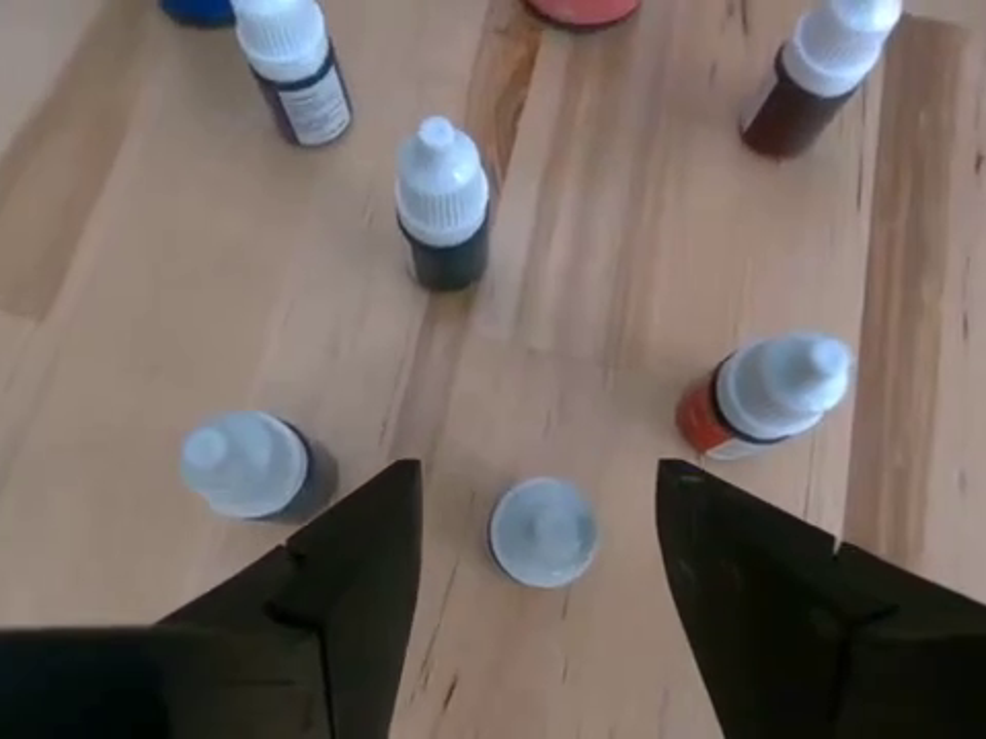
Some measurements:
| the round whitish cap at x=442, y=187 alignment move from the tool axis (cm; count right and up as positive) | (-1.8, 4.5) |
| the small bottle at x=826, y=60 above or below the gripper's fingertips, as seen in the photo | above |
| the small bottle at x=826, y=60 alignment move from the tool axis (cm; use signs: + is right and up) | (5.9, 6.8) |
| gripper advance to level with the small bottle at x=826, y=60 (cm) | 5.2 |
